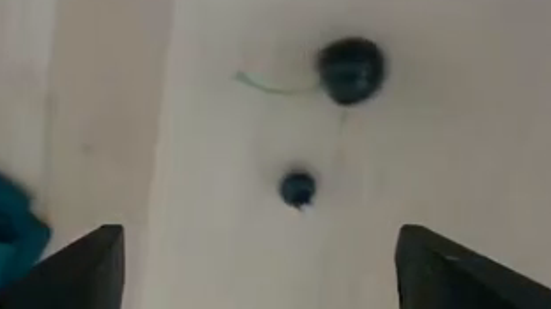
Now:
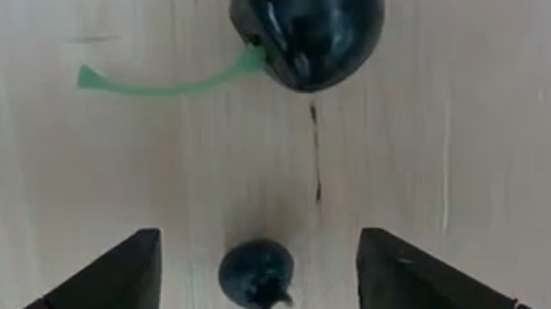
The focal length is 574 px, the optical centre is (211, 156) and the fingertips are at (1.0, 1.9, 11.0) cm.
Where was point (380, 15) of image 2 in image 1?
[384, 76]
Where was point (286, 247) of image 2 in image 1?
[316, 179]
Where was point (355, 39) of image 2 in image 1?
[369, 86]
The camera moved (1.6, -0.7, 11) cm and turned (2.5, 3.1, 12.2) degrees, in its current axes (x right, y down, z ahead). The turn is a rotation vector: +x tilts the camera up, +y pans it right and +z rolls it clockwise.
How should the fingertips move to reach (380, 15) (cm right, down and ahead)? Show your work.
Match in image 1: (384, 76)
Lens distortion: small
Corrected for the turn = (384, 76) rotated by (-2.5, -3.1, -12.2) degrees = (332, 71)
Disparity in y = 71 - 15 = 56 px
Pixels from centre = 71 - 156 = -85 px
Depth = (focal length * move down - pixels from centre * move ahead) / disparity = (574 * (-0.7) - (-85) * 11) / 56 = (-401.8 - (-935)) / 56 = 533.2 / 56 = 9.5 cm
Right of the camera = (x - centre x) * depth / focal length = (380 - 211) * 9.5 / 574 = 2.8 cm
Down from the camera = (y - centre y) * depth / focal length = (15 - 156) * 9.5 / 574 = -2.3 cm
Offset = (right, down, depth) - fingertips = (2.8, -2.3, 9.5) - (1.0, 1.9, 11.0) = (1.8, -4.2, -1.5) cm
Between the fingers? no
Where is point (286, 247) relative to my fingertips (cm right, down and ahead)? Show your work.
Match in image 1: (316, 179)
Lens distortion: small
Corrected for the turn = (316, 179) rotated by (-2.5, -3.1, -12.2) degrees = (290, 184)
Disparity in y = 184 - 247 = -63 px
Pixels from centre = 184 - 156 = 28 px
Depth = (focal length * move down - pixels from centre * move ahead) / disparity = (574 * (-0.7) - 28 * 11) / (-63) = (-401.8 - 308) / (-63) = -709.8 / (-63) = 11.3 cm
Right of the camera = (x - centre x) * depth / focal length = (286 - 211) * 11.3 / 574 = 1.5 cm
Down from the camera = (y - centre y) * depth / focal length = (247 - 156) * 11.3 / 574 = 1.8 cm
Offset = (right, down, depth) - fingertips = (1.5, 1.8, 11.3) - (1.0, 1.9, 11.0) = (0.5, -0.1, 0.3) cm
Between the fingers? yes
